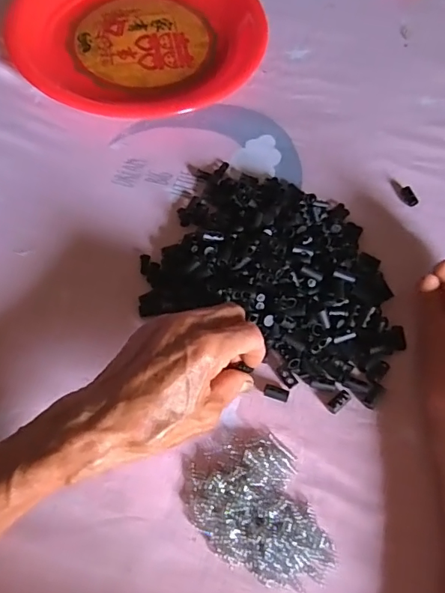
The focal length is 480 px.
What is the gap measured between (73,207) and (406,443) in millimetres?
326

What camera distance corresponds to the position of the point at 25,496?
0.878 feet

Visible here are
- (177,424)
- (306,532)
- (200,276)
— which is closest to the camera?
(177,424)

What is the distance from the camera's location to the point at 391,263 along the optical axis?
406mm

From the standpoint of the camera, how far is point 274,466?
1.079ft

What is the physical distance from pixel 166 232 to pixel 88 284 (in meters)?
0.079

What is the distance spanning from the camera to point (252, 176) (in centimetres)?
43.8

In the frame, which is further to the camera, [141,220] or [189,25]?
[189,25]

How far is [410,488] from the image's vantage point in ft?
1.109

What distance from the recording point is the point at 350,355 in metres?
0.365

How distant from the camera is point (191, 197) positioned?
16.70 inches

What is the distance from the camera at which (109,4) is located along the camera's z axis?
52.2 centimetres

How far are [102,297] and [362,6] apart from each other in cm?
45.7

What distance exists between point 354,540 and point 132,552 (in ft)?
0.474

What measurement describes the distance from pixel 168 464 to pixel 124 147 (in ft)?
0.938

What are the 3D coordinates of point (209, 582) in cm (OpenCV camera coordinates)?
(-0.8, 17.9, 30.3)

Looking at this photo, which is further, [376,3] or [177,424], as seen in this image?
[376,3]

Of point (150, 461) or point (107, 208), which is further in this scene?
point (107, 208)

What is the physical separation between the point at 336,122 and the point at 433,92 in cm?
11.7

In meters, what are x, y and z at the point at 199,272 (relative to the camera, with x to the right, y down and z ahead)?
(-0.018, -0.019, 0.378)

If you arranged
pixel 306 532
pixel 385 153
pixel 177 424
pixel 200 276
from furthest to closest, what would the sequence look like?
1. pixel 385 153
2. pixel 200 276
3. pixel 306 532
4. pixel 177 424

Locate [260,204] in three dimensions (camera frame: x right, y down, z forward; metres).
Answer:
(0.031, -0.077, 0.398)

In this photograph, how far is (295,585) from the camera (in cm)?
30.3
